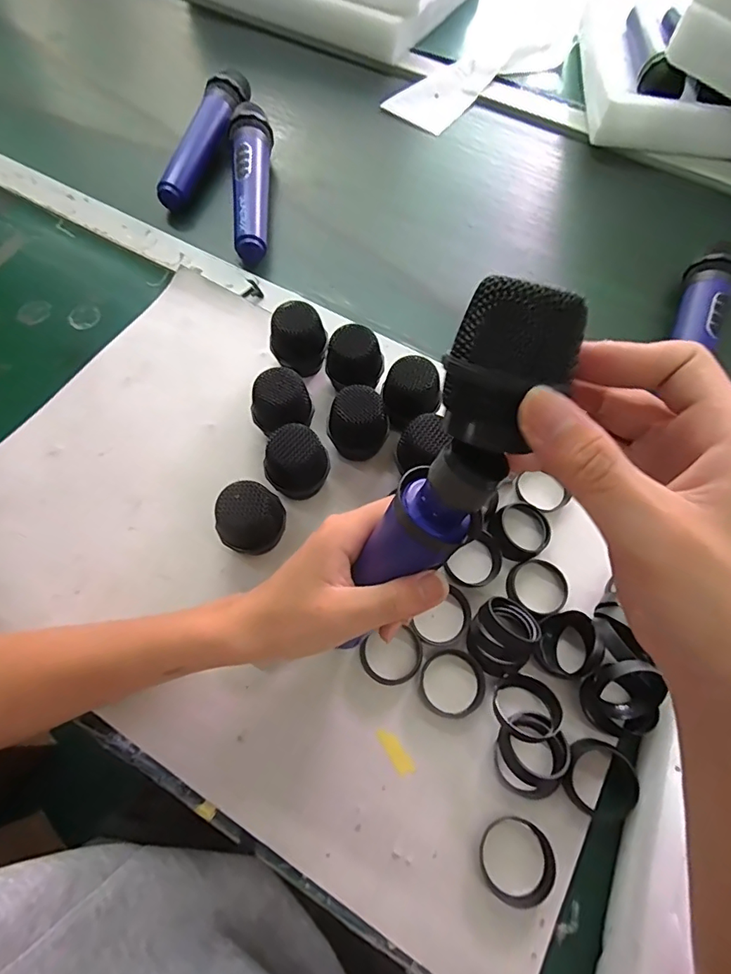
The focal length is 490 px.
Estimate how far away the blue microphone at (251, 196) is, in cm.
51.1
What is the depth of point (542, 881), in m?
0.290
